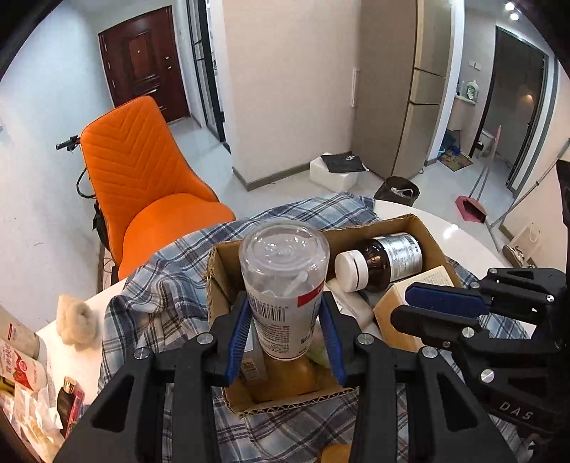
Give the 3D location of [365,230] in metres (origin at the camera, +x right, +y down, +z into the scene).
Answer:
(0.077, -0.010, 0.200)

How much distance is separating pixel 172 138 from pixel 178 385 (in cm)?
92.6

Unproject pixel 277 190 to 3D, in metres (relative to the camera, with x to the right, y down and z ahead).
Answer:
(-0.059, -0.372, 1.589)

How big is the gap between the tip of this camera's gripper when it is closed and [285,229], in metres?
0.051

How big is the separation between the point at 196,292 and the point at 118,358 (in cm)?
13.8

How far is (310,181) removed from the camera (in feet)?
5.381

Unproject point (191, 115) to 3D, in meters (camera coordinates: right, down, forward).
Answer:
(-1.578, -2.111, 3.002)

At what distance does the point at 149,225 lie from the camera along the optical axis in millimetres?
719

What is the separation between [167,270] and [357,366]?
0.236 meters

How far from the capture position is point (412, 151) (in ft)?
4.480

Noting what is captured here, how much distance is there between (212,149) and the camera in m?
2.122

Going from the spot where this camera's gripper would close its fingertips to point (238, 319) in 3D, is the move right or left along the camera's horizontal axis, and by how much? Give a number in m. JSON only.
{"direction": "left", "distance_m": 0.020}

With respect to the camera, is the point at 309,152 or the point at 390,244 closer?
the point at 390,244

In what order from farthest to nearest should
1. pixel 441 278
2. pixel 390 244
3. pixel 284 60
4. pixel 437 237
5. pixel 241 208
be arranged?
pixel 241 208 → pixel 284 60 → pixel 437 237 → pixel 390 244 → pixel 441 278

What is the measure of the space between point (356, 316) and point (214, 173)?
1883 mm

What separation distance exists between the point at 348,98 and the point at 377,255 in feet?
5.527

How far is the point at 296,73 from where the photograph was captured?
3.559ft

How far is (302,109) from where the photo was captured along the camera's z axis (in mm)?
1312

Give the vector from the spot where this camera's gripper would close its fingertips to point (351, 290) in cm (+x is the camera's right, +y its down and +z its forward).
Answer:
(6.0, 1.1, 5.9)

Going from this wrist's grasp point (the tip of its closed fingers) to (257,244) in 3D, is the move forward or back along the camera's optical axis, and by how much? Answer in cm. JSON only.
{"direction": "back", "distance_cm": 3.7}

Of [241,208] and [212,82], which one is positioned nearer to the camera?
[241,208]

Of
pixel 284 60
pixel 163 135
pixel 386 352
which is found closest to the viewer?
pixel 386 352

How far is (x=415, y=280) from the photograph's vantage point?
0.143 m

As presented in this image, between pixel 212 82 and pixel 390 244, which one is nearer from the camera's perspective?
pixel 390 244

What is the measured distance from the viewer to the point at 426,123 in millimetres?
1226

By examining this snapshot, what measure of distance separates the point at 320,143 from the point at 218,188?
34.91 inches

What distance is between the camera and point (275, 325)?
9.8 centimetres
